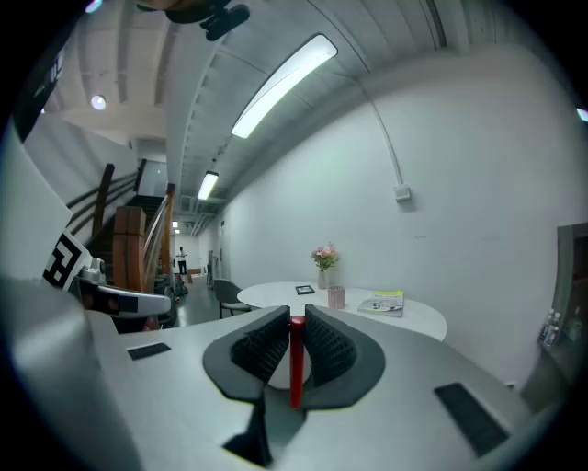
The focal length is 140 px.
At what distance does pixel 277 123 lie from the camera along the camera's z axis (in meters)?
1.525

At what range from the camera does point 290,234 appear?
4.771 feet

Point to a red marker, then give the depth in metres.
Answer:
(296,361), 0.101 metres

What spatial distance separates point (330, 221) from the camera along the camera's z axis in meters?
1.113

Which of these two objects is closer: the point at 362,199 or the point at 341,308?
the point at 341,308

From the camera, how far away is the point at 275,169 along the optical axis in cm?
173.3

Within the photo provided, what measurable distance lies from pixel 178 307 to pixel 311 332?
3.488m

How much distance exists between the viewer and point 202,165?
2131mm

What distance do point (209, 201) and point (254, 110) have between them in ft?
9.950

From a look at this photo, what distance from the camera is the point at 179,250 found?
12.953 ft

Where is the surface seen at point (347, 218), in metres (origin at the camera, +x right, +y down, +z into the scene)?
(0.385, -0.139, 1.005)

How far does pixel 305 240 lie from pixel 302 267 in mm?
258

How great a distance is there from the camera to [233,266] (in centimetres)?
269.6

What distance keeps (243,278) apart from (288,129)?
2450mm

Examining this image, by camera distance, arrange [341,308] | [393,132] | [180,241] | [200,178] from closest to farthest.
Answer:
[341,308], [393,132], [200,178], [180,241]

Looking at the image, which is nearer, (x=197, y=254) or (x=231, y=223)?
(x=231, y=223)

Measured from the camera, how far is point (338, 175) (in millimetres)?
1064

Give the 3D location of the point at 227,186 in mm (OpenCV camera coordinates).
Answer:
(-1619, -1189, 2968)
